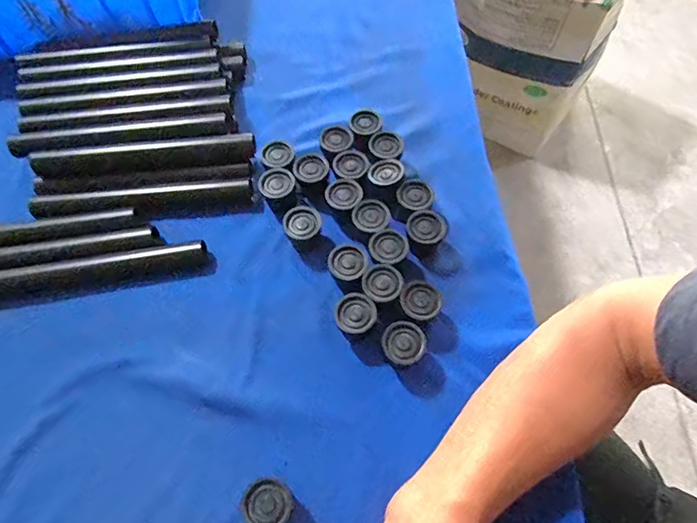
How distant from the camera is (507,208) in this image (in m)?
1.232

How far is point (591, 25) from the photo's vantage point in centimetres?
91.3

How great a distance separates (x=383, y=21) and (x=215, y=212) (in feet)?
1.096

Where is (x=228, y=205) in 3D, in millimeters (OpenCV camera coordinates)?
(-123, -57, 457)

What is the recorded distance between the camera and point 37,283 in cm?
40.9

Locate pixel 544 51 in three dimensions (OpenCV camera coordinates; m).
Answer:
(0.438, -0.471, 1.003)

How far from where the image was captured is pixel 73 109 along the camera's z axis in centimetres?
47.9

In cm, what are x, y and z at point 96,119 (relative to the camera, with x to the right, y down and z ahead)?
(-26.5, -14.9, 47.1)

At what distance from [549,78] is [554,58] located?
6.9 cm

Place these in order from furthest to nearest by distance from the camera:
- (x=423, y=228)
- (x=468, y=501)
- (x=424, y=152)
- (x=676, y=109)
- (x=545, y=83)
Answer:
(x=676, y=109) > (x=545, y=83) > (x=424, y=152) > (x=423, y=228) > (x=468, y=501)

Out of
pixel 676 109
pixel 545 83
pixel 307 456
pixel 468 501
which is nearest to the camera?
pixel 468 501

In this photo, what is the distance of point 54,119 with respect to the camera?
470 millimetres

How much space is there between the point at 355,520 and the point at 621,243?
114.3cm

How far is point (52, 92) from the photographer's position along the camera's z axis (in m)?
0.488

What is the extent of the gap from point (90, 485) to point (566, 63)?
3.771 ft

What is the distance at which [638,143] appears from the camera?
136.0 centimetres

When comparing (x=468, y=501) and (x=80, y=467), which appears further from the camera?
(x=80, y=467)

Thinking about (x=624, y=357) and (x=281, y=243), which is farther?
(x=281, y=243)

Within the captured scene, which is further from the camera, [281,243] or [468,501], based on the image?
[281,243]

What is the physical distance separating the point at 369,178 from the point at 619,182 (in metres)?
1.135

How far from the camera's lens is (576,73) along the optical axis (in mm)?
1050

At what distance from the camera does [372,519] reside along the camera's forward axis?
13.18 inches

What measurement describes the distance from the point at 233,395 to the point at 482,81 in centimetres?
106.3
